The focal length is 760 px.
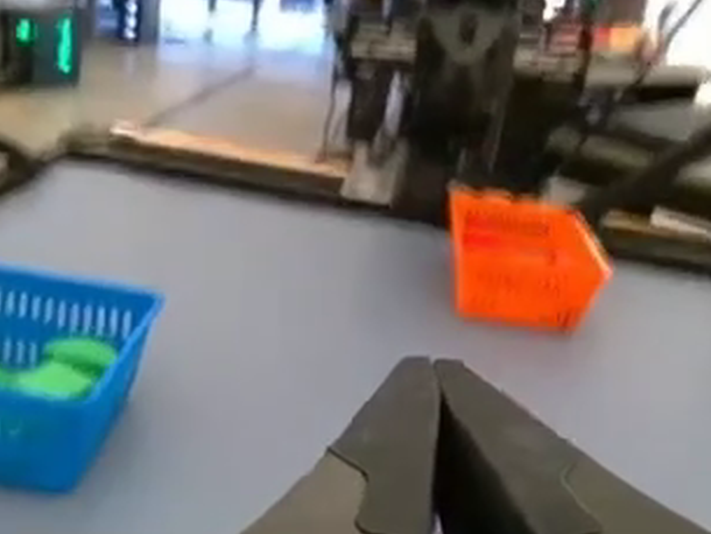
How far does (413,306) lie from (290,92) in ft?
16.100

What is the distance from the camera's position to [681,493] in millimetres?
404

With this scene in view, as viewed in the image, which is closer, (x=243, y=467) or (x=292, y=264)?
(x=243, y=467)

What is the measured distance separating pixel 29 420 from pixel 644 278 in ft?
1.897

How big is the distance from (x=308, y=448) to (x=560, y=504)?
0.338 m

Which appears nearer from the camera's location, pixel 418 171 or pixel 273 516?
pixel 273 516

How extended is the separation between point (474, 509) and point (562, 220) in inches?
24.58

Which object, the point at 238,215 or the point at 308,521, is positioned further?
the point at 238,215

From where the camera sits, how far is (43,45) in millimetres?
4739

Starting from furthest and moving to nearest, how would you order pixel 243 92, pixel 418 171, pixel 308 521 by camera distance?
1. pixel 243 92
2. pixel 418 171
3. pixel 308 521

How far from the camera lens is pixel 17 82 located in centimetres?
463.6

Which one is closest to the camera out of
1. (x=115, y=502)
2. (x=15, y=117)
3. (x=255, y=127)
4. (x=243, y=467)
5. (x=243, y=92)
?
(x=115, y=502)

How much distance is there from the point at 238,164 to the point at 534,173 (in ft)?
1.349

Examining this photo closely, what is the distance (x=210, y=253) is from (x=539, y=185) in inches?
21.36

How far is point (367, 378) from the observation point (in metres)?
0.466

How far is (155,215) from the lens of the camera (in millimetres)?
668

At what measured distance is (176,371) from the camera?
1.440ft

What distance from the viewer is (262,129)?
13.859 ft

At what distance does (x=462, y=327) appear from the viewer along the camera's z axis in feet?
1.820

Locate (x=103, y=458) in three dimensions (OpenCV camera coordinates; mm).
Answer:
(-120, 91, 359)

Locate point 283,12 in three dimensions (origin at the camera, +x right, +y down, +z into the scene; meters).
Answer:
(-0.499, -1.752, 5.213)

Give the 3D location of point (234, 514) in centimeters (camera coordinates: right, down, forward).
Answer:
(-5.4, 11.1, 33.8)

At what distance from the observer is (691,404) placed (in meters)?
0.498
